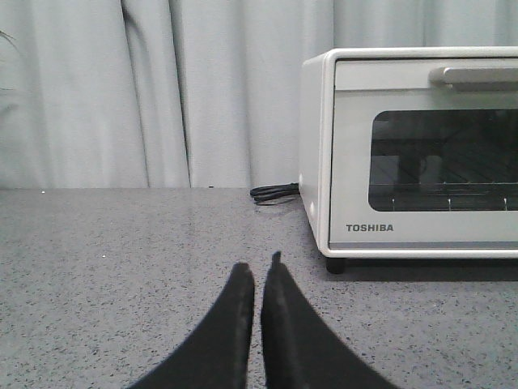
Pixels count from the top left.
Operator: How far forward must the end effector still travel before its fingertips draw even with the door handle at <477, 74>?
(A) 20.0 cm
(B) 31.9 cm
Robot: (A) 20.0 cm
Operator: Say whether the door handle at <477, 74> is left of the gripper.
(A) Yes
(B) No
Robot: (B) No
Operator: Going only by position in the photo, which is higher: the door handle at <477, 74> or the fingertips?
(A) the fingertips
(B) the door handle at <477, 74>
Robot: (B) the door handle at <477, 74>
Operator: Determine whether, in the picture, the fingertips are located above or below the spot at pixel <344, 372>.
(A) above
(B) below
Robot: (A) above
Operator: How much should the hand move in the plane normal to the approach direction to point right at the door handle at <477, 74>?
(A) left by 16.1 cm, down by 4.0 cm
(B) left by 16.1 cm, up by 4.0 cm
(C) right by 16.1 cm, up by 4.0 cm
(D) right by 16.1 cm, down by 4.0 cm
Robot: (C) right by 16.1 cm, up by 4.0 cm
